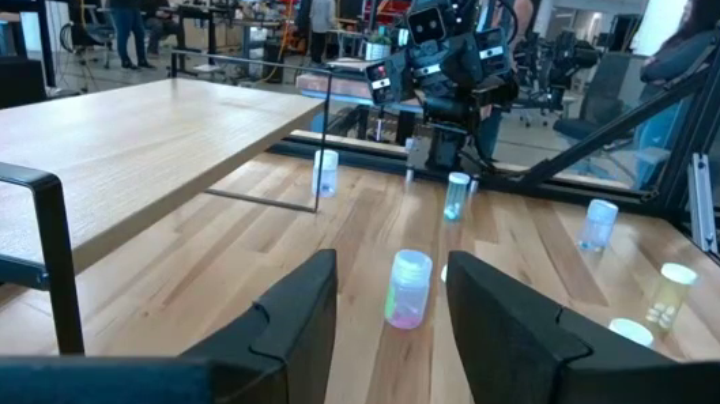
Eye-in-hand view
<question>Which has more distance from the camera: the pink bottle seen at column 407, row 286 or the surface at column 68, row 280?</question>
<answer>The pink bottle seen at column 407, row 286</answer>
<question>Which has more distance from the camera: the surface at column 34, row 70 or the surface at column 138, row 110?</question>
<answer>The surface at column 34, row 70</answer>
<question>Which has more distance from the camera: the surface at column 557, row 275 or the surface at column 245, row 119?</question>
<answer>The surface at column 557, row 275</answer>
